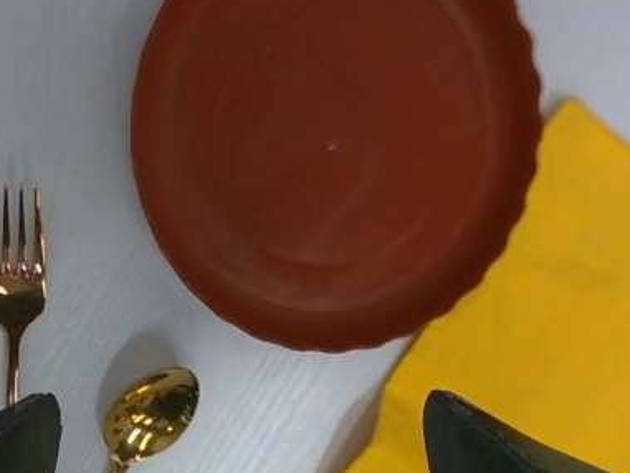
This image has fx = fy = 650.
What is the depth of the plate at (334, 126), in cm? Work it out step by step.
Actual size: about 17.5 cm
Edge pixels: (131, 139), (538, 139)
Size in pixels = 538 - 131 = 407 px
Depth = focal length * actual size / size in pixels = 650 * 17.5 / 407 = 27.9 cm
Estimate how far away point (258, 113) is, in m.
0.26
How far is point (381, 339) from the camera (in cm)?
28.4
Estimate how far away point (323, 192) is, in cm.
27.2
